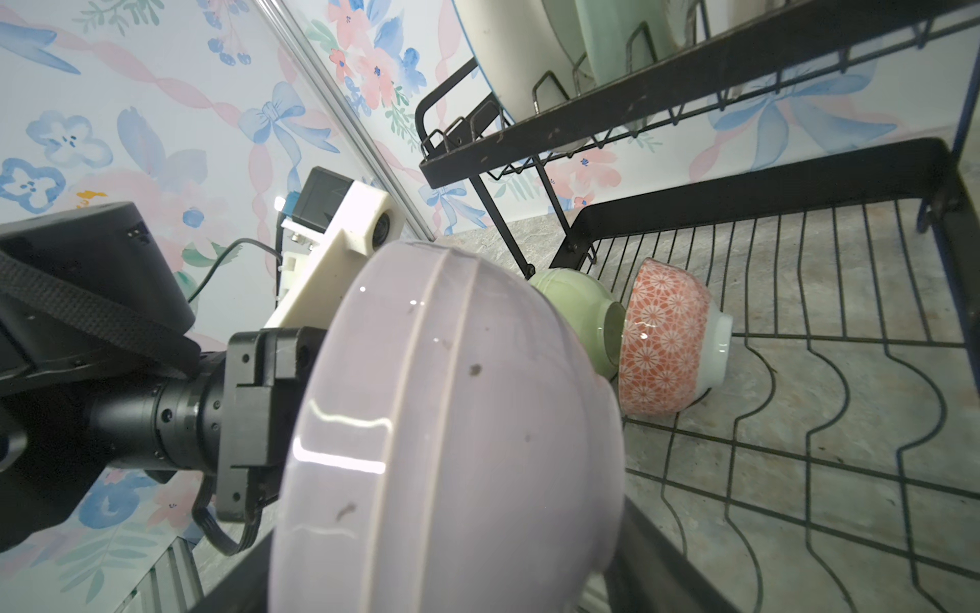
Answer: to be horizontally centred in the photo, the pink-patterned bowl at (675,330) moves left.
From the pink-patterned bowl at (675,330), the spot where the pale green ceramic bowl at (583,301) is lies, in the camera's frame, 2 inches to the left, 1 inch up and 2 inches forward.
